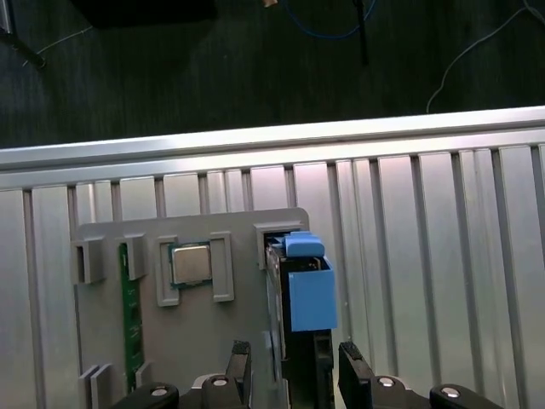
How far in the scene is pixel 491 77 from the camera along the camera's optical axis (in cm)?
116.2

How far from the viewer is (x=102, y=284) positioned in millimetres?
291

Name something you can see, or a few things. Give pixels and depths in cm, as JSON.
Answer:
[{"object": "processor chip", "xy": [190, 263], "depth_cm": 28.6}, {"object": "disk", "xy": [306, 294], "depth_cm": 14.8}, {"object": "green memory stick", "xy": [131, 307], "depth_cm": 27.6}]

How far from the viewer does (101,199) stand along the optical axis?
300mm

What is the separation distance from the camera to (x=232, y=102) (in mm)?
1098

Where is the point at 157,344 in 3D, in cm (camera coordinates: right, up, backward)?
(-10.0, -11.9, -29.2)

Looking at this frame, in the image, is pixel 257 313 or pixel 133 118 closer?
pixel 257 313

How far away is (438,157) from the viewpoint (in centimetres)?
31.6

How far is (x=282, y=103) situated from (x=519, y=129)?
85.4cm

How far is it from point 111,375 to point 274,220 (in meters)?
0.194

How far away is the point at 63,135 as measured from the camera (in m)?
1.075

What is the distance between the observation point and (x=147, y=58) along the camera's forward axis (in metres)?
1.095

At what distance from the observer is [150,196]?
0.991 feet

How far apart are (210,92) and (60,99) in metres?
0.488

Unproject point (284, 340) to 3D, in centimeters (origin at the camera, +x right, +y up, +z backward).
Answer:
(0.5, -6.0, -15.2)

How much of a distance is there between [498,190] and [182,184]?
0.298 metres

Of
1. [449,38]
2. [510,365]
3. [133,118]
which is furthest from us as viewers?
[449,38]

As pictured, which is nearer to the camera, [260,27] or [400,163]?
[400,163]
